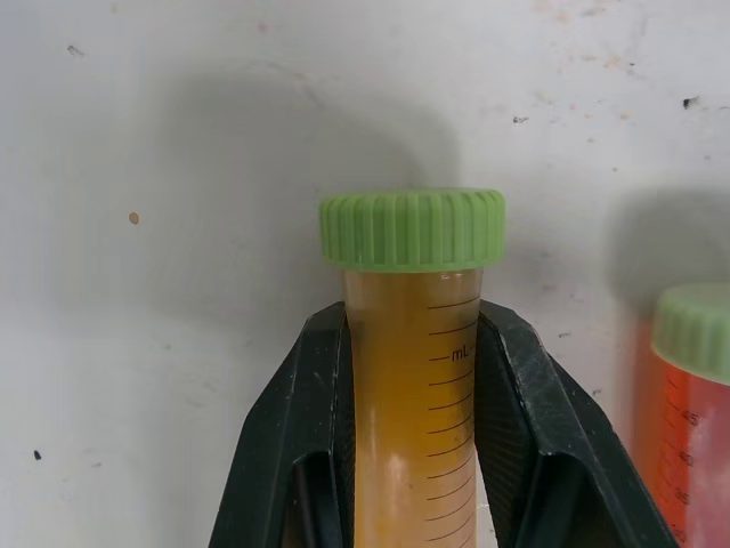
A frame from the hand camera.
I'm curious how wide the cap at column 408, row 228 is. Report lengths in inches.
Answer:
Looks like 0.5 in.
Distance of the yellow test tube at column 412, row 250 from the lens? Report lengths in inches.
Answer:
Depth: 2.9 in.
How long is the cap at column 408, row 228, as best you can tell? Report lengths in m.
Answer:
Looks like 0.033 m.
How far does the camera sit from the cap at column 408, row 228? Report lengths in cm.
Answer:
The cap at column 408, row 228 sits about 7.5 cm away.
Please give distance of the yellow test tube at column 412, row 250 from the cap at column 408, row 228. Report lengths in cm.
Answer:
Roughly 0.4 cm in a straight line.
